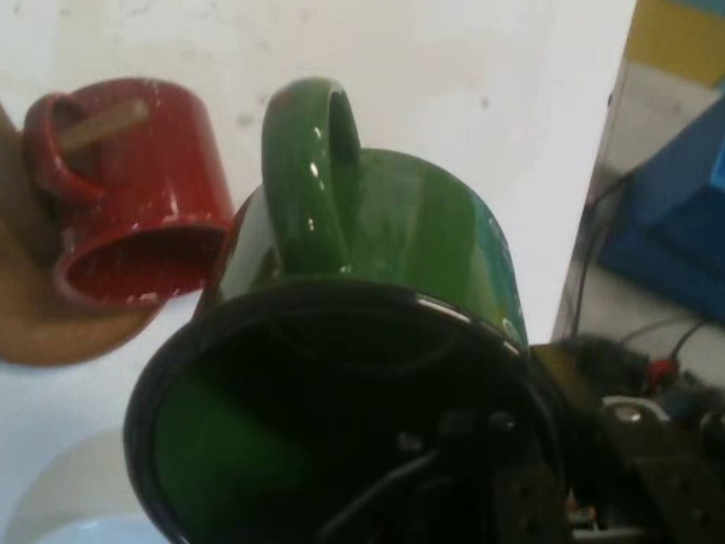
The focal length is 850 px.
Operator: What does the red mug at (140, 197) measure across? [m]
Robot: 0.081 metres
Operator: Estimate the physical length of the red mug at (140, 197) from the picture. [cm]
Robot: I make the red mug at (140, 197) about 12.6 centimetres.
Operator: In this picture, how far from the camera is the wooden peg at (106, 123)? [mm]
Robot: It's roughly 372 millimetres from the lens.
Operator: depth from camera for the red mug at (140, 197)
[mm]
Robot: It's about 398 millimetres away.
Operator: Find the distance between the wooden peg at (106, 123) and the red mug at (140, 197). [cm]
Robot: Around 4.1 centimetres.
